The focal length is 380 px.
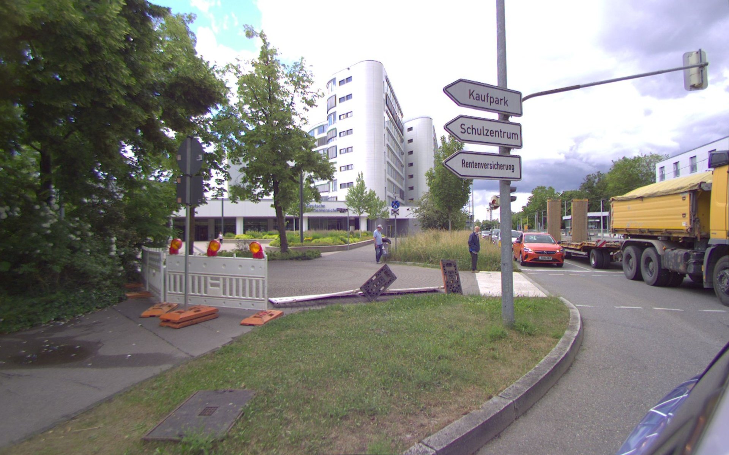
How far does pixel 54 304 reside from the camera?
6.68 metres

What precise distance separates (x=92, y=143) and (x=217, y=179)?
11.3 metres

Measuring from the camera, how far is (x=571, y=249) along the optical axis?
19181mm

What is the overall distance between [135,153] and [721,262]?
612 inches

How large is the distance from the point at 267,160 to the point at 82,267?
1208 cm

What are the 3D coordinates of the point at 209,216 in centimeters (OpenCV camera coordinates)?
(-2378, -97, 5977)

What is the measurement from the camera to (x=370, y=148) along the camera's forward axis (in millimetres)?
68974

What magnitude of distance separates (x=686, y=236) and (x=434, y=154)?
15.6 metres

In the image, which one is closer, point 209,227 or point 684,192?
point 684,192

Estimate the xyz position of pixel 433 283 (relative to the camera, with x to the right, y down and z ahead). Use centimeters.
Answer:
(209, 164, 1067)

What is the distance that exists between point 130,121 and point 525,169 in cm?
747

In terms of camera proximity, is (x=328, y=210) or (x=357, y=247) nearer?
(x=357, y=247)

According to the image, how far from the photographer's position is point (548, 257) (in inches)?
622

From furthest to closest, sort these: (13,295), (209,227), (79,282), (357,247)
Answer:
1. (209,227)
2. (357,247)
3. (79,282)
4. (13,295)

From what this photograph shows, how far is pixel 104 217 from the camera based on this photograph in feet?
32.7

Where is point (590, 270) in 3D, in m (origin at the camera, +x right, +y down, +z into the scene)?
(8.52, 1.69, 13.90)

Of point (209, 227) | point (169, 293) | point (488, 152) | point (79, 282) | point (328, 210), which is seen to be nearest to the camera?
point (488, 152)

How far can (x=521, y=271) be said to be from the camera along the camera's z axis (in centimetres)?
1329

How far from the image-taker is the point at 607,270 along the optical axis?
14.2m

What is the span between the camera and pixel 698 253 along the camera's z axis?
9.00 m

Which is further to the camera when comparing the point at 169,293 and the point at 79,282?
the point at 169,293

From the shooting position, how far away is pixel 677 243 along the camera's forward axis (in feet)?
33.9

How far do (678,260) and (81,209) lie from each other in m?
15.2
